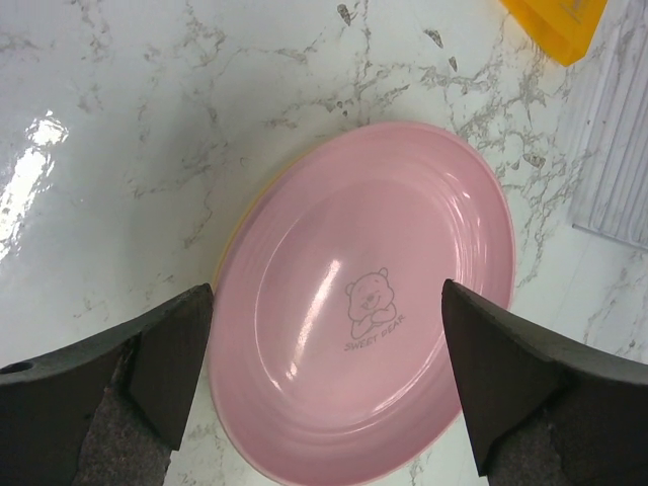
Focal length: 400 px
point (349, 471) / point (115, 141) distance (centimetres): 20.6
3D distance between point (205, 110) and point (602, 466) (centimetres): 18.3
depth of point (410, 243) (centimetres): 24.2
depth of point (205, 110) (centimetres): 18.1
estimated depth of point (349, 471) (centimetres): 22.0
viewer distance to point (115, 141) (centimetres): 16.7
